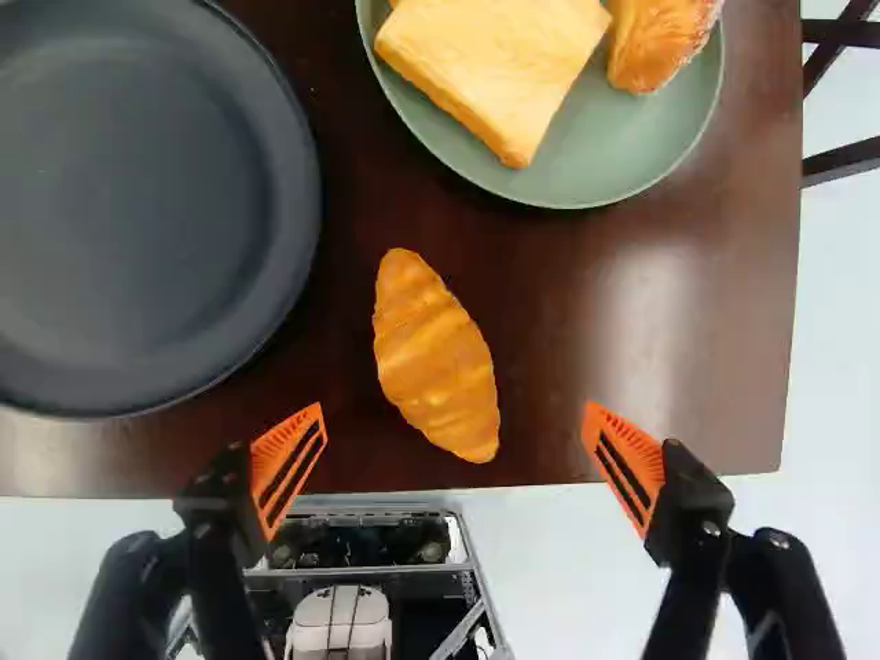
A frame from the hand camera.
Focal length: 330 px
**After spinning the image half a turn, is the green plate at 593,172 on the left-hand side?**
yes

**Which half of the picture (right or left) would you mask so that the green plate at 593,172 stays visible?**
left

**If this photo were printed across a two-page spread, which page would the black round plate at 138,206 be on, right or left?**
left

